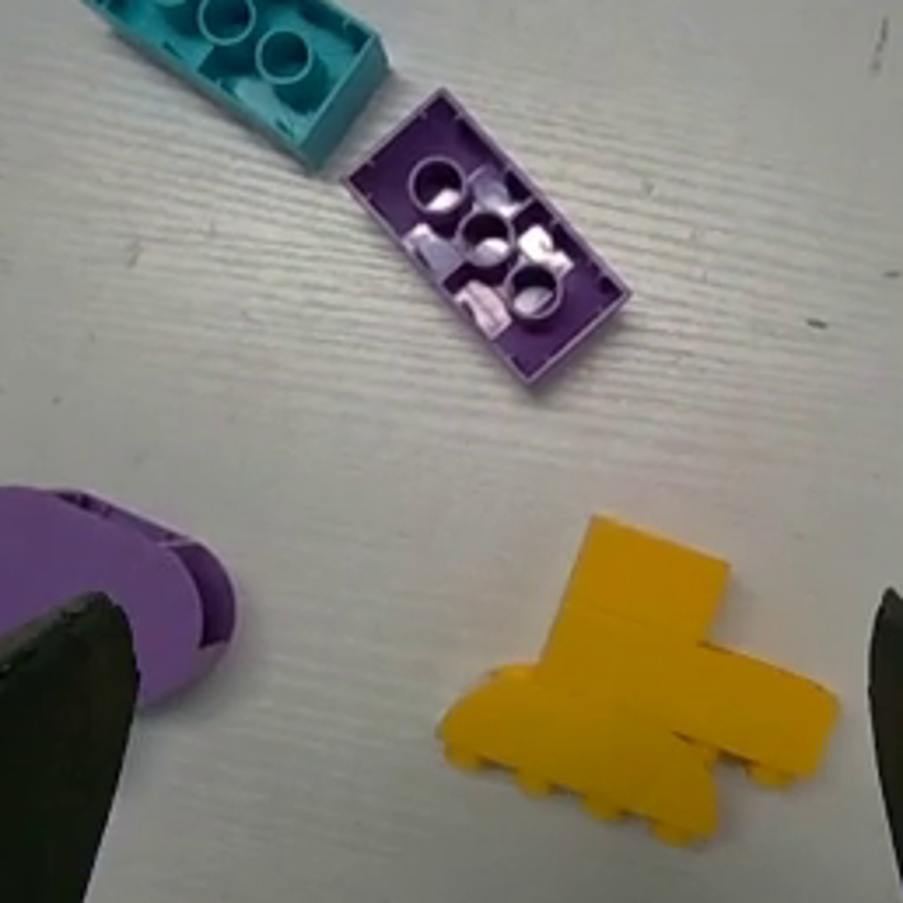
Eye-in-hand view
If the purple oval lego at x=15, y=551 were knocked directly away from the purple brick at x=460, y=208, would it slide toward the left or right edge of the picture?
Left.
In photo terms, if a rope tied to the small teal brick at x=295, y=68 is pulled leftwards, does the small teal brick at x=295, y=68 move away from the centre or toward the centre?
Away from the centre.
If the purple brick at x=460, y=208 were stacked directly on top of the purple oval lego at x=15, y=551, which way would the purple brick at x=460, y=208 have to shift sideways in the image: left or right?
Left.
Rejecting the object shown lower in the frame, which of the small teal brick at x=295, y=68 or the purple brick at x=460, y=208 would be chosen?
The small teal brick.
